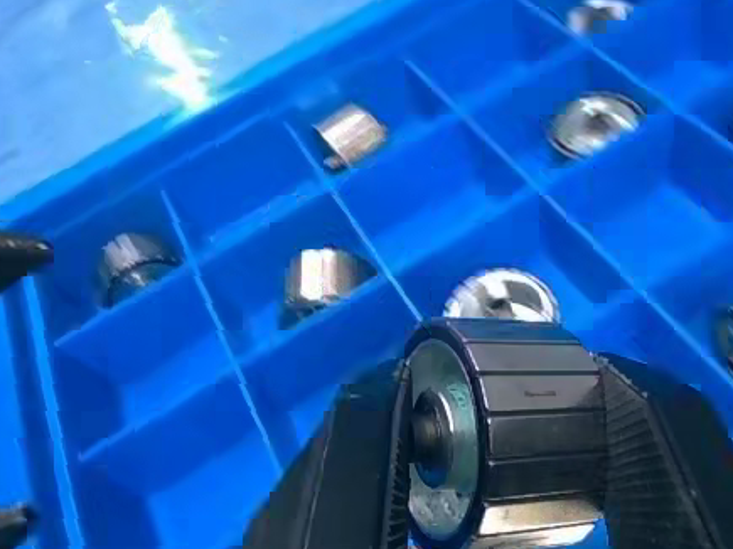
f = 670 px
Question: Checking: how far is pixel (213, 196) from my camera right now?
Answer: It's roughly 272 mm from the lens.

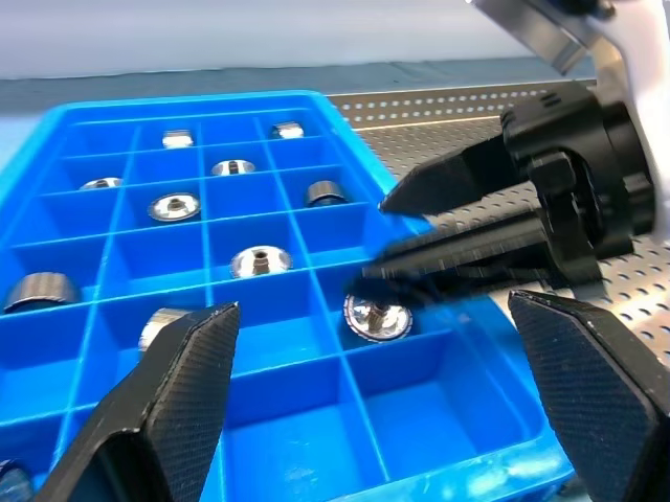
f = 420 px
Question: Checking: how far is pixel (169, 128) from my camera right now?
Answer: It's roughly 350 mm from the lens.

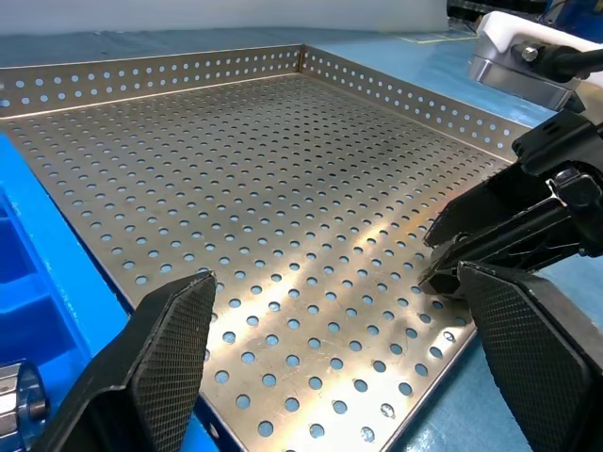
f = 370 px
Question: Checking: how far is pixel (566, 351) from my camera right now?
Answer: It's roughly 63 mm from the lens.

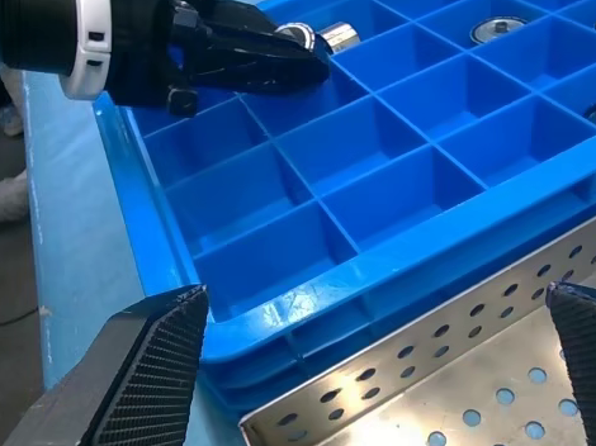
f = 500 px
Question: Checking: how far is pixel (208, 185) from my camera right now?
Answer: It's roughly 239 mm from the lens.

